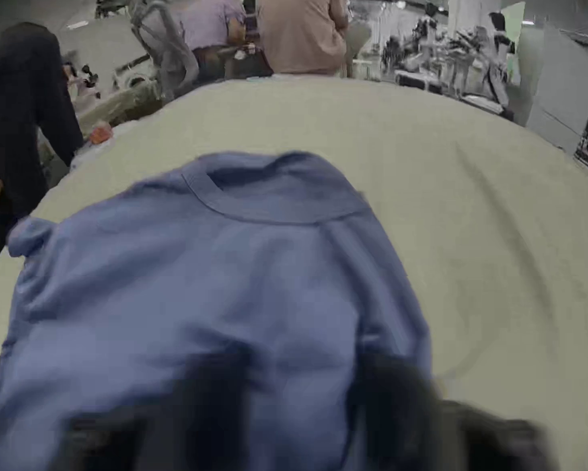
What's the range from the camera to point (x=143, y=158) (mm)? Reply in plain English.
The range from the camera to point (x=143, y=158) is 284 mm.
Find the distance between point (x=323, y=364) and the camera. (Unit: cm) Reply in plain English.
From where the picture was taken, point (x=323, y=364) is about 11.1 cm away.
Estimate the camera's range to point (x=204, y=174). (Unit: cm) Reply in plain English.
Measured from the camera, point (x=204, y=174) is 19.8 cm away.
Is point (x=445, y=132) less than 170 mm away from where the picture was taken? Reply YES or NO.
NO
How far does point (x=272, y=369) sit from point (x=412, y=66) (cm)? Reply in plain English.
The distance from point (x=412, y=66) to point (x=272, y=369) is 402.3 cm.
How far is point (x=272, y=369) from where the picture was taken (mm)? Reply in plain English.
The range from the camera to point (x=272, y=369) is 111 mm.
